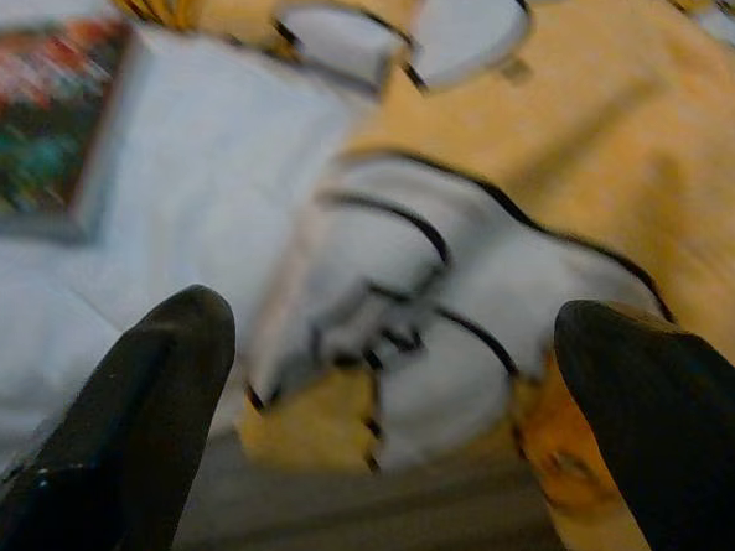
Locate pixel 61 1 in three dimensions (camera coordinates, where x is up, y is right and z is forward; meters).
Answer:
(0.235, -0.262, 0.423)

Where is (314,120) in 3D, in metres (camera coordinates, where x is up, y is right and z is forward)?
(0.100, -0.035, 0.324)

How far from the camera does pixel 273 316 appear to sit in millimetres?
252

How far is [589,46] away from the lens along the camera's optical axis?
0.929ft

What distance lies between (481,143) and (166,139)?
0.190 metres

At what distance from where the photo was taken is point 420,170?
0.827 ft

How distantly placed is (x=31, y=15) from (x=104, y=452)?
1.595 ft

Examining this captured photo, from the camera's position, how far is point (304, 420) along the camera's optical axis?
26.2 cm

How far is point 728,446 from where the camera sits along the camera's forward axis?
62mm

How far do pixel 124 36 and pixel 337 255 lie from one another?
0.813 ft

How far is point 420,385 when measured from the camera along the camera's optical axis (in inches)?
10.75

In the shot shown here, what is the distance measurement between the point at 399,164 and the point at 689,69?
0.573 feet

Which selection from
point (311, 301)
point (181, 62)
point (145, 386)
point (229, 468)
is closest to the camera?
point (145, 386)

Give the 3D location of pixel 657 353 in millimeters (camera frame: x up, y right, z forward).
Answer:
(-12, 43, 75)

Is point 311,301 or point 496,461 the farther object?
point 496,461

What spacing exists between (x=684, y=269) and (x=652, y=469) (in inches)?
8.93

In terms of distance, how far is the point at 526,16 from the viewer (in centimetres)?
30.4

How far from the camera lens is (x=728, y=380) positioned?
6.9 cm

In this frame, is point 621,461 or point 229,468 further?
point 229,468

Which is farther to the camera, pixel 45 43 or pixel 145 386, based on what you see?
pixel 45 43

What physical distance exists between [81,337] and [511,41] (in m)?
0.286

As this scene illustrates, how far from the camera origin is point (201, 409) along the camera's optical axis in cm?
8.3

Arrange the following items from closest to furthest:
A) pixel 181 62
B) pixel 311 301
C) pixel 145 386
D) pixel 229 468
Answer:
pixel 145 386, pixel 311 301, pixel 229 468, pixel 181 62
